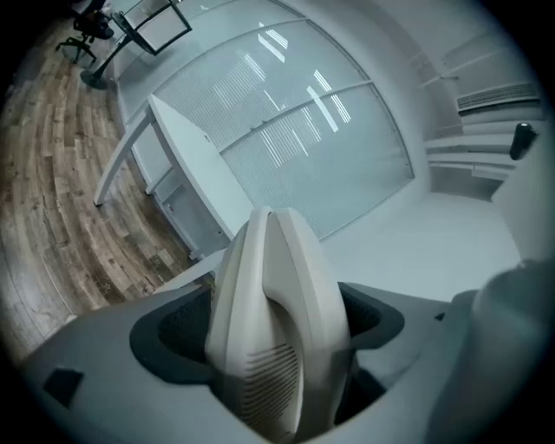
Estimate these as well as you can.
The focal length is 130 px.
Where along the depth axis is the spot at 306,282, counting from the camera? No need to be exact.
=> around 7 cm
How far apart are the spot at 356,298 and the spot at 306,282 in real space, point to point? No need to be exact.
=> around 4 cm
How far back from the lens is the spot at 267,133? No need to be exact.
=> around 92 cm
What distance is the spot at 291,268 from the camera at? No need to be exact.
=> around 8 cm
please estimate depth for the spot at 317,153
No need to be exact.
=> around 97 cm
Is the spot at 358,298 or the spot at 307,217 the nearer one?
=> the spot at 358,298
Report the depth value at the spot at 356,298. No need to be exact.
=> around 7 cm
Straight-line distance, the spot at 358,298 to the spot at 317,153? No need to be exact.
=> around 112 cm
